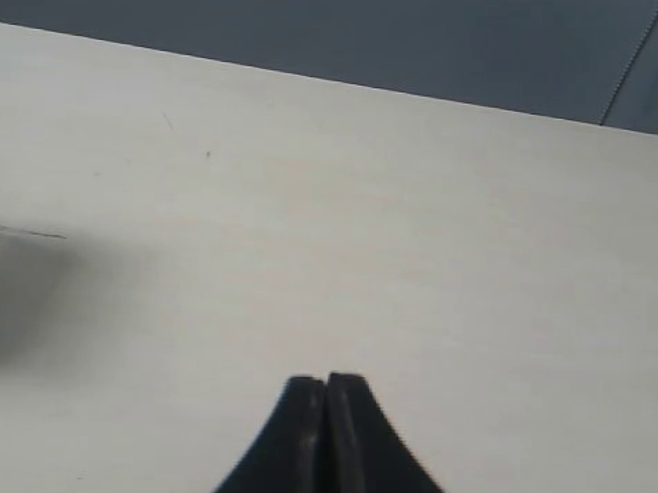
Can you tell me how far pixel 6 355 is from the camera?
0.335 meters

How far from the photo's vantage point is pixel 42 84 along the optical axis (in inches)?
21.90

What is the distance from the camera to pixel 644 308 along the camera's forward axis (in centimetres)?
45.2

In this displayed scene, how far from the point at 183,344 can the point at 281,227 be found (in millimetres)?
125

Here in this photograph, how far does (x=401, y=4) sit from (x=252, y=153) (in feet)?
1.590

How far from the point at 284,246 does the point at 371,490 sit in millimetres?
363

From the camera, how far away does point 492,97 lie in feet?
3.264

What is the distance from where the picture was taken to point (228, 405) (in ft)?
1.092

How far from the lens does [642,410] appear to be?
0.376 metres

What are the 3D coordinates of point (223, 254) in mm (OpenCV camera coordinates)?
(-66, 5, 424)

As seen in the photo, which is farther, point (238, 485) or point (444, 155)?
point (444, 155)

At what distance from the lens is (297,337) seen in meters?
0.377

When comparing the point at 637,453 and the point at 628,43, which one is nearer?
the point at 637,453

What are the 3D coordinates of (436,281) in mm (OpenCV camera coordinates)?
(69, 22, 438)

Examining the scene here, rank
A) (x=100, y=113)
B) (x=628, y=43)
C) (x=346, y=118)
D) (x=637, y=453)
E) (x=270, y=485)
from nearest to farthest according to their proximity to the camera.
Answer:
(x=270, y=485) → (x=637, y=453) → (x=100, y=113) → (x=346, y=118) → (x=628, y=43)

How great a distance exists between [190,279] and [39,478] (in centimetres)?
14.3

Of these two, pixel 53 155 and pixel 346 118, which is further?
pixel 346 118

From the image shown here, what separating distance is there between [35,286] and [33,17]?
69.9 centimetres

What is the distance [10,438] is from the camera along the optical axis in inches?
11.80

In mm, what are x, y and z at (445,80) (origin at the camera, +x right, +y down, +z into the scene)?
(167, -238, 977)

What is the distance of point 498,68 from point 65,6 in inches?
23.65

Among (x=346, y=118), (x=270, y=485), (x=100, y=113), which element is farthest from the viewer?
(x=346, y=118)

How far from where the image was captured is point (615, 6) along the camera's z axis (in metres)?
0.916
